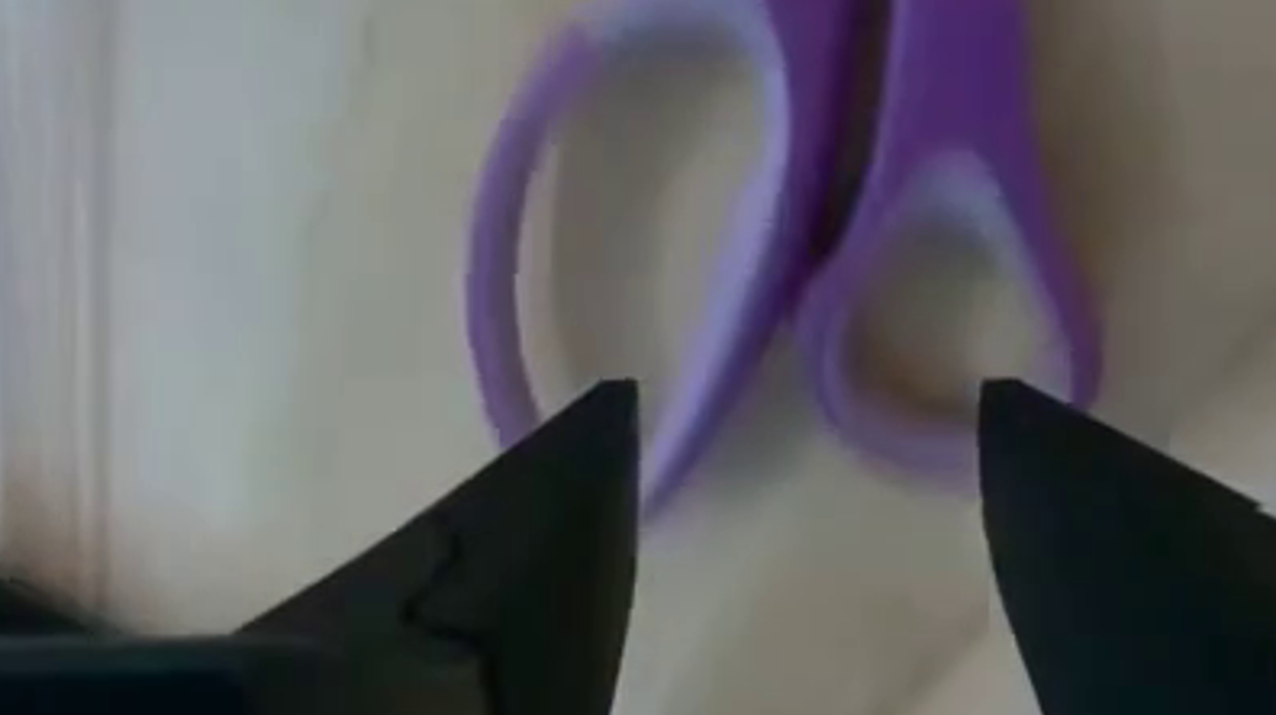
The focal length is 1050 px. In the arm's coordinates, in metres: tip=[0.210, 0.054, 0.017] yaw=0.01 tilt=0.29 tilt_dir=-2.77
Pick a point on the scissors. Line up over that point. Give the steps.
Scissors: at (784, 207)
Spot straight below the gripper: (843, 332)
Error right in the picture: about -0.007 m
Error up in the picture: about 0.017 m
Picture right, in the arm's axes = (cos(yaw), sin(yaw)) = (cos(0.01), sin(0.01)) = (1.000, 0.010)
Picture up, in the arm's axes = (-sin(yaw), cos(yaw)) = (-0.010, 1.000)
Move = error right * picture right + error up * picture up = -0.007 * (1.000, 0.010) + 0.017 * (-0.010, 1.000) = (-0.007, 0.017) m
Goal = tip + move = (0.210, 0.054) + (-0.007, 0.017) = (0.203, 0.071) m
Distance to move = sqrt((-0.007)^2 + 0.017^2) = 0.018 m
Lined up already (within 0.02 m)? 0.018 < 0.02, so yes
